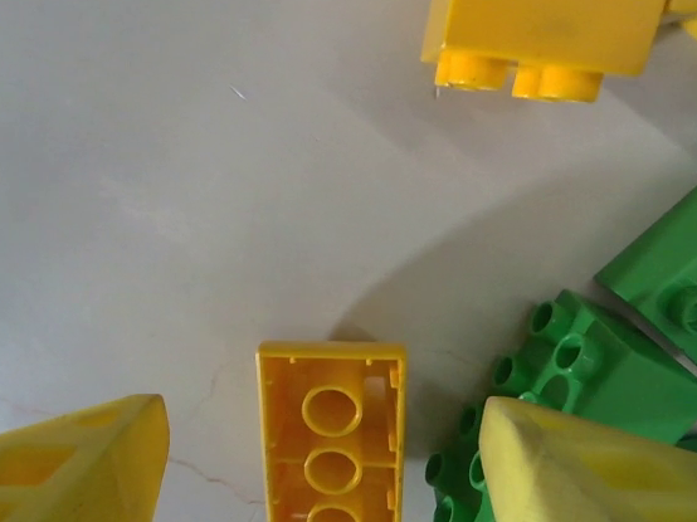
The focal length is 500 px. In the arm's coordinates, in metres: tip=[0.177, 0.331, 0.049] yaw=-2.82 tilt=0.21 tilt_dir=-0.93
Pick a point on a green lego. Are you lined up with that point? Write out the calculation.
Green lego: pixel (585, 362)
Where the gripper would land: (329, 377)
Gap right in the image ≈ 0.051 m
Gap up in the image ≈ 0.008 m
Image right, in the arm's axes = (cos(yaw), sin(yaw)) = (cos(-2.82), sin(-2.82)) = (-0.949, -0.316)
Image up, in the arm's axes = (-sin(yaw), cos(yaw)) = (0.316, -0.949)
Move = gap right * image right + gap up * image up = 0.051 * (-0.949, -0.316) + 0.008 * (0.316, -0.949) = (-0.046, -0.024) m
Goal = tip + move = (0.177, 0.331) + (-0.046, -0.024) = (0.131, 0.307) m
Length of the move = sqrt((-0.046)^2 + (-0.024)^2) = 0.052 m
Lined up (within 0.02 m)? 0.052 >= 0.02, so no
